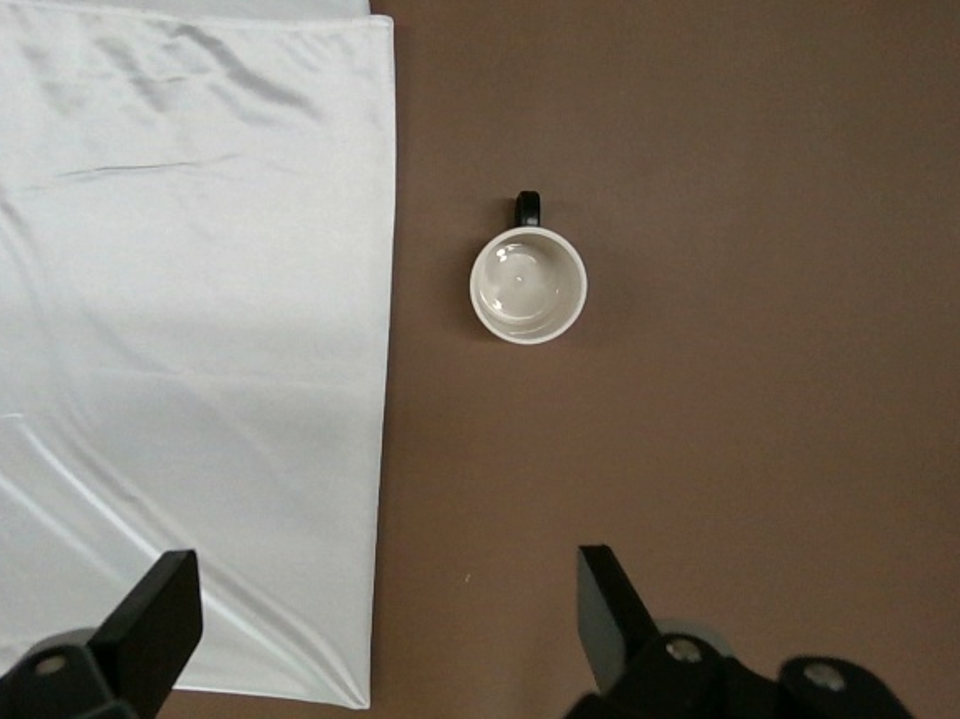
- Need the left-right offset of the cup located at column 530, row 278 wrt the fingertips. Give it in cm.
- 10.4 cm to the right.
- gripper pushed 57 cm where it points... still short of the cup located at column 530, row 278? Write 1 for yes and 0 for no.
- 0
